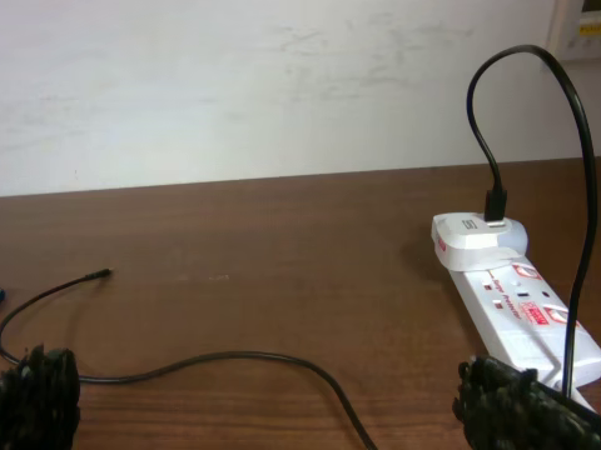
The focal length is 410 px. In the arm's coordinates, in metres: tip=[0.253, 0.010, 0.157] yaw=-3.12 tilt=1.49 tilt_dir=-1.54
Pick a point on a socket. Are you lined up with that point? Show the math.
Socket: pixel (517, 306)
Going straight down, the gripper lands: below the picture
Gap right in the picture ≈ 0.168 m
Gap up in the picture ≈ 0.170 m
Picture right, in the arm's axes = (cos(yaw), sin(yaw)) = (cos(-3.12), sin(-3.12)) = (-1.000, -0.022)
Picture up, in the arm's axes = (-sin(yaw), cos(yaw)) = (0.022, -1.000)
Move = gap right · picture right + gap up · picture up = 0.168 · (-1.000, -0.022) + 0.170 · (0.022, -1.000) = (-0.164, -0.174) m
Goal = tip + move = (0.253, 0.010) + (-0.164, -0.174) = (0.089, -0.164) m
Distance to move = √((-0.164)² + (-0.174)²) = 0.239 m
Lined up (within 0.02 m)? 0.239 ≥ 0.02, so no
